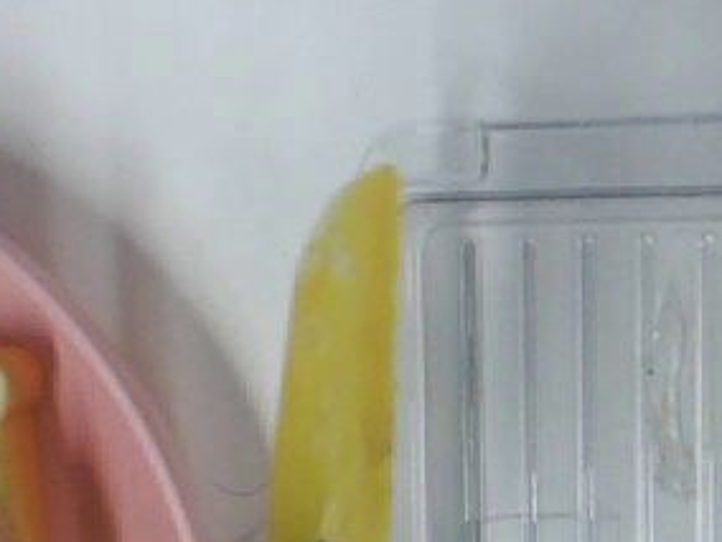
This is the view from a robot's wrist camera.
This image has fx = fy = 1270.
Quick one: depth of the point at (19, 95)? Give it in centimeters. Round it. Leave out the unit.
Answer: 26
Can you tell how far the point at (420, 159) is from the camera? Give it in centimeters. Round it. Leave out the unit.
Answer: 25
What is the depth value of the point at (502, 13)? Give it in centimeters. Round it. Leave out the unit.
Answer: 25
